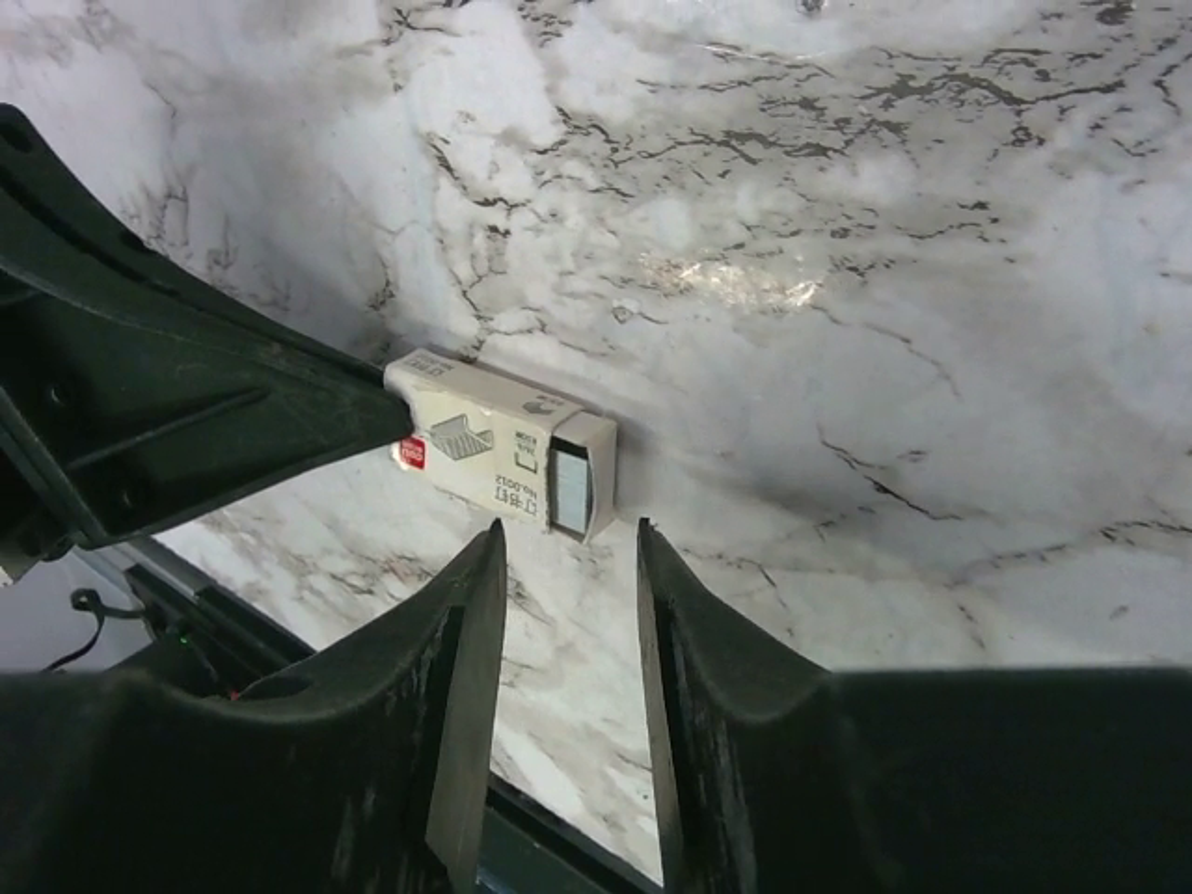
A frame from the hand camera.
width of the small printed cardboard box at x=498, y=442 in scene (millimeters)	35
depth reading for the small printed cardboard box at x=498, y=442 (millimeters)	178
